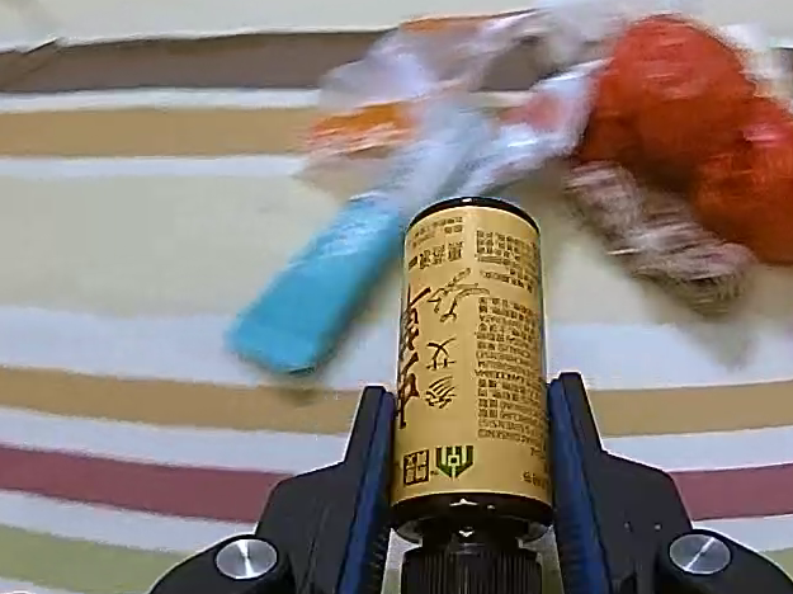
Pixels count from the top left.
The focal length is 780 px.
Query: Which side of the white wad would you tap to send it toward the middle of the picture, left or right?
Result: right
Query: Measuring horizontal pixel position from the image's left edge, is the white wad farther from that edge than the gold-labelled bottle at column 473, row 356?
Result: yes
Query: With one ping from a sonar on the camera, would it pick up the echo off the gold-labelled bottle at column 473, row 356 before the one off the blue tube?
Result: yes
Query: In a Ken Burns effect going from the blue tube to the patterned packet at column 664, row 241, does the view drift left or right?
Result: right
